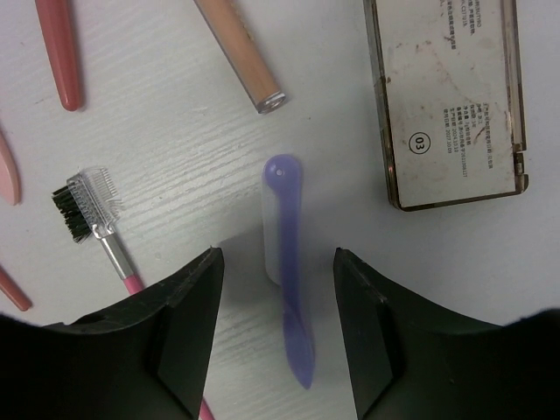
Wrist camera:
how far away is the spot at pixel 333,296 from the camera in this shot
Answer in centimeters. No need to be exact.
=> 15 centimeters
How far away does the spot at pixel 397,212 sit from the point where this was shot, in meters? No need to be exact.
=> 0.15 meters
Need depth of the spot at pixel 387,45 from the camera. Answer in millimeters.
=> 128 millimeters
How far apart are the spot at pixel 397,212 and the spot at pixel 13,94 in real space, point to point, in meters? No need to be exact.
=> 0.17 meters
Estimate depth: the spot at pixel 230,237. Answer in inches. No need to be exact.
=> 6 inches
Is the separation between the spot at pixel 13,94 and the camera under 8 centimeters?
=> no
